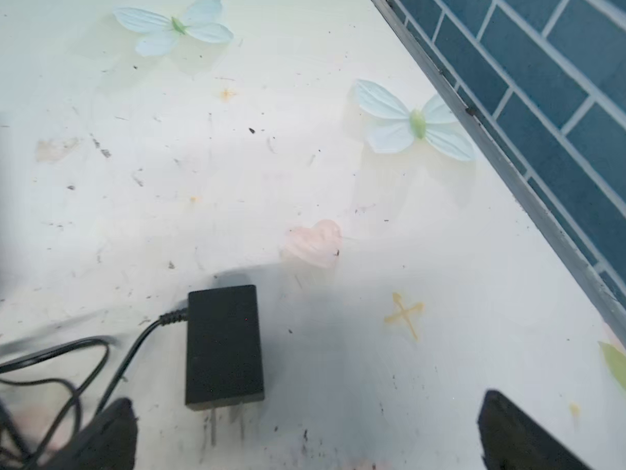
side offset the power adapter at (x=223, y=313): left by 3.6 centimeters
axial distance tip to the power adapter at (x=223, y=313): 6.6 centimeters
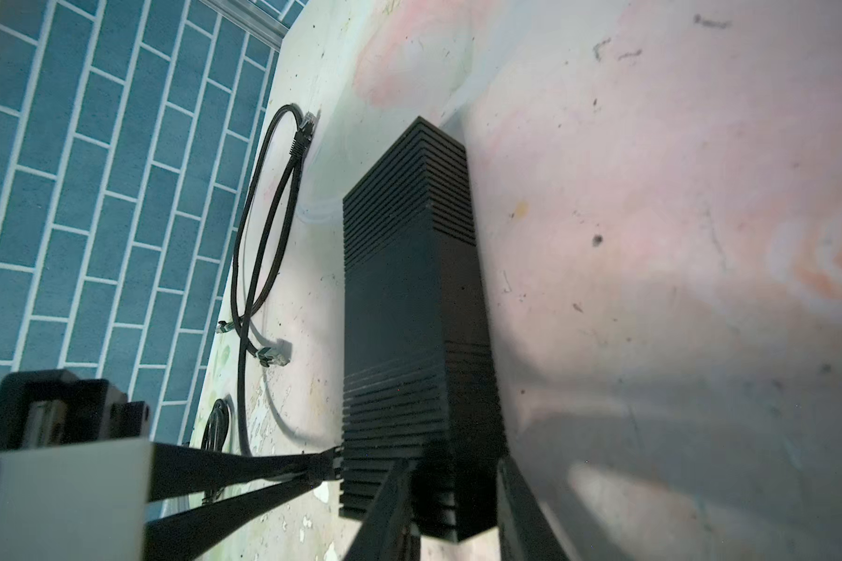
side offset the ribbed black box at (x=421, y=407): left by 0.7 centimeters
axial distance tip to the ribbed black box at (x=421, y=407): 1.1 centimeters
